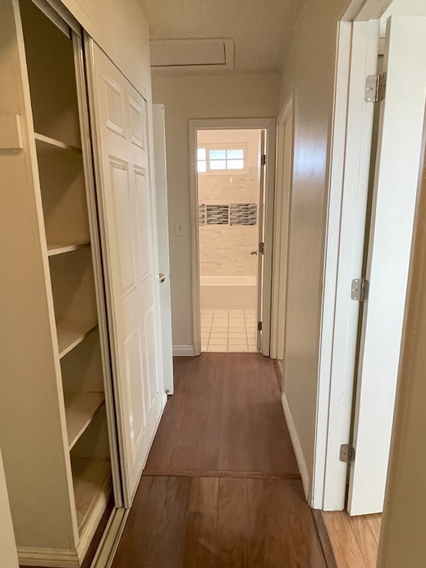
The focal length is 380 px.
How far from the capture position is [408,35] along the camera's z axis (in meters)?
1.31

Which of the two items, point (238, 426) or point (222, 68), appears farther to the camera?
point (222, 68)

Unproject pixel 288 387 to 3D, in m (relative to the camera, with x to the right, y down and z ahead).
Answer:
(0.51, 0.70, 2.51)

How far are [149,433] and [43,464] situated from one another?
2.91ft

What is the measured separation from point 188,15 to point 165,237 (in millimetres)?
1291

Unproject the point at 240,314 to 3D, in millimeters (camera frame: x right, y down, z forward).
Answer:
(376, 418, 5016)

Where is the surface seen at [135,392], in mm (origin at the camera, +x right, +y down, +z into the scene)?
(-402, 564, 1923)

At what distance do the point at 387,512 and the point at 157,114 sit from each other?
2432mm

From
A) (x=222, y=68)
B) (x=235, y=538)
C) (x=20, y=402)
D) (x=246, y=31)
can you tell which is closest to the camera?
(x=20, y=402)

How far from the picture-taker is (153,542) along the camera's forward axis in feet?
5.22

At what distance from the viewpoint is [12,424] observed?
4.49ft

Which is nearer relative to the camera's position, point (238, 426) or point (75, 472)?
point (75, 472)

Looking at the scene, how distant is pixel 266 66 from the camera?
3025mm

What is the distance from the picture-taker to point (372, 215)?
1447mm

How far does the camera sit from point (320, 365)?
161 centimetres

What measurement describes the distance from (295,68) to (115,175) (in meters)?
1.42

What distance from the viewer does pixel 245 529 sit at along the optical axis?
1651 millimetres

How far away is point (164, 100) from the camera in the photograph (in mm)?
3275

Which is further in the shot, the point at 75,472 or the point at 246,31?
the point at 246,31

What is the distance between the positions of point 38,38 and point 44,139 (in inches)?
26.9

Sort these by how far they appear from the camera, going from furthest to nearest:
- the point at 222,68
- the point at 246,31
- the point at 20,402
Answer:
the point at 222,68 > the point at 246,31 > the point at 20,402

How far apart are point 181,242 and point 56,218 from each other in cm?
178

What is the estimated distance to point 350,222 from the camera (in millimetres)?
1479
